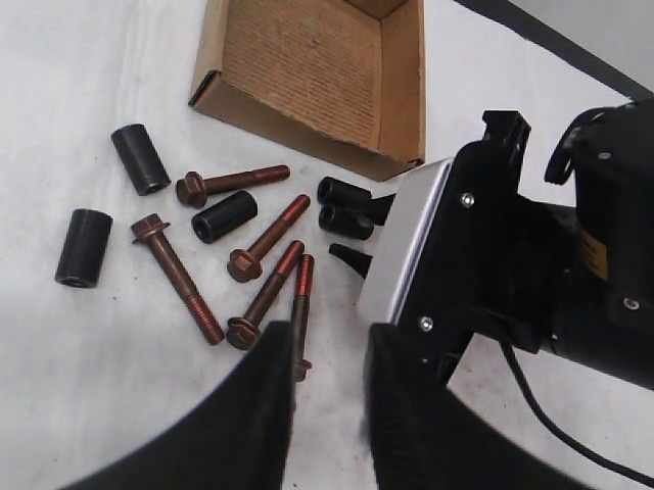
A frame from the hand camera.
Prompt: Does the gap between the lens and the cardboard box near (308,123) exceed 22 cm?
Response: yes

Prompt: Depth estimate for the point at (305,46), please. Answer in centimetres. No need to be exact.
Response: 36

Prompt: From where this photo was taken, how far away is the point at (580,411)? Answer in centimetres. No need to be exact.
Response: 42

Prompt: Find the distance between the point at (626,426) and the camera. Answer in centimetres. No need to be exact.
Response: 45

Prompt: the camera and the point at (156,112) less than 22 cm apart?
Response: no

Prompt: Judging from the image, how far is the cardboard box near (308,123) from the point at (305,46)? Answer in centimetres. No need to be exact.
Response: 9

